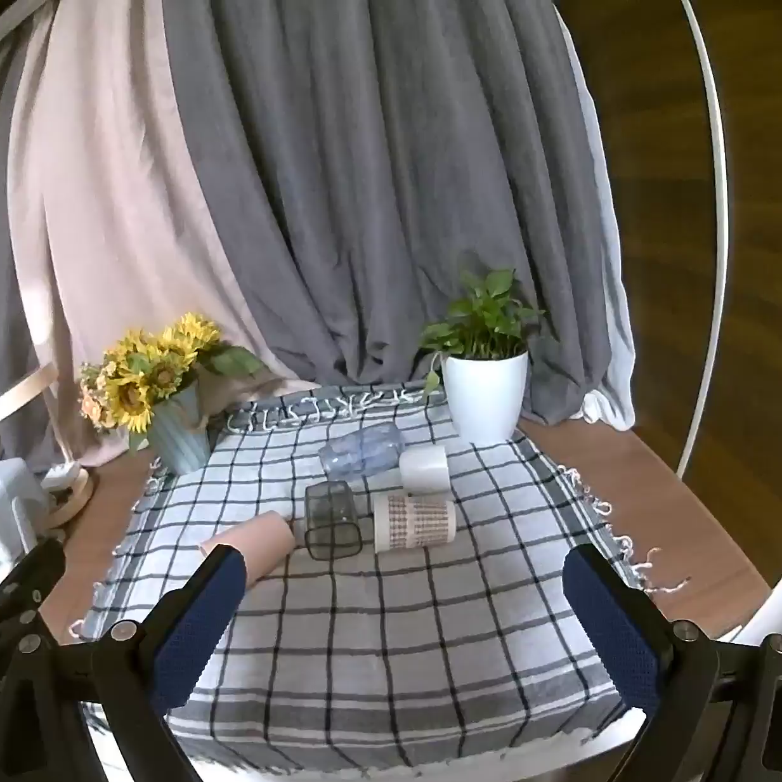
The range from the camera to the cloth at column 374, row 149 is 0.48 metres.
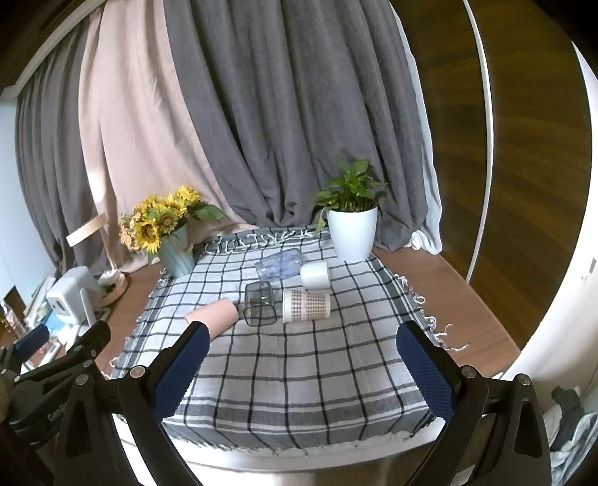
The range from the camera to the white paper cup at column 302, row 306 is 0.43 metres.
